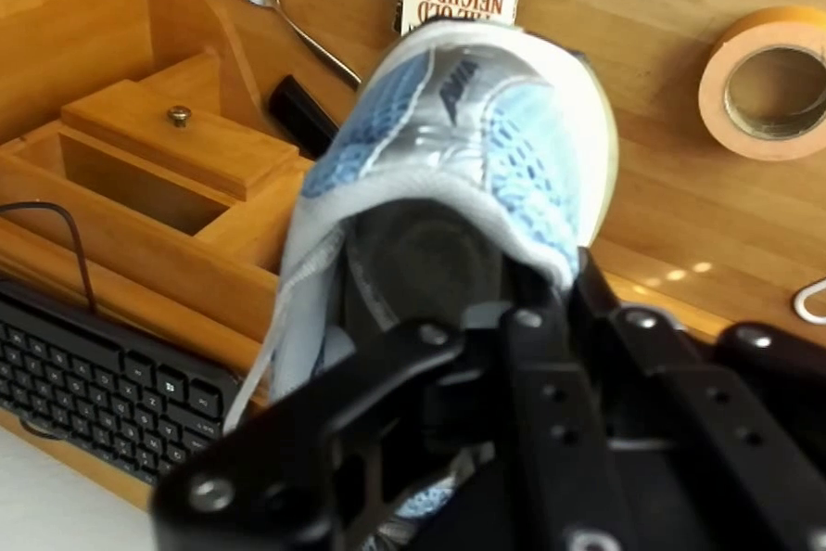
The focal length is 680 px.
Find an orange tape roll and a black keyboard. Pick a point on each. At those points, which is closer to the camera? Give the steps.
Orange tape roll: pixel (790, 28), depth ≈ 51.9 cm
Black keyboard: pixel (102, 385), depth ≈ 41.9 cm
Compare the depths: 41.9 < 51.9
Closer: black keyboard
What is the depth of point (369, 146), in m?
0.143
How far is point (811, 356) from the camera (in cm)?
11.4
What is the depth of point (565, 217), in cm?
14.9
